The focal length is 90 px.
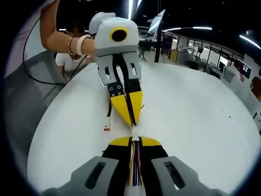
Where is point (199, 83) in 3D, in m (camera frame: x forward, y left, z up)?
(0.338, -0.339, 0.082)

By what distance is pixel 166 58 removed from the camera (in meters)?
4.246

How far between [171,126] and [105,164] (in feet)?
0.449

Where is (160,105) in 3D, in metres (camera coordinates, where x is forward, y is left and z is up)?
(0.195, -0.063, -0.013)

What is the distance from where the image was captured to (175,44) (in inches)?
166.28

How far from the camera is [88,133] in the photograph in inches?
4.91

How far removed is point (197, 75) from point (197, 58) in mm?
4494

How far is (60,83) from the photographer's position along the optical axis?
0.237 metres

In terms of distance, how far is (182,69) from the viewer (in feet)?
1.553

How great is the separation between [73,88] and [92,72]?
0.135m

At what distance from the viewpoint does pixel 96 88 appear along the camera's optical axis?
236 mm

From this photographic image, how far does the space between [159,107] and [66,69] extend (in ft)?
2.588

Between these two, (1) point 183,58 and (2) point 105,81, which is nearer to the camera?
(2) point 105,81

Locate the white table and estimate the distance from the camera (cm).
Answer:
[191, 110], 18.4 cm

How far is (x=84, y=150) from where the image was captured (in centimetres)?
10.0

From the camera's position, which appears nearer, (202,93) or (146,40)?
(202,93)

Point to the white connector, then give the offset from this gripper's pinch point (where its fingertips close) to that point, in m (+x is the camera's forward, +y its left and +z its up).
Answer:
(134,134), offset (-0.004, 0.010, 0.003)

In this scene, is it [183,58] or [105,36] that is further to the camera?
[183,58]

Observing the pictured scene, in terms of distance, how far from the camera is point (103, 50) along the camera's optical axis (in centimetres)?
12.5
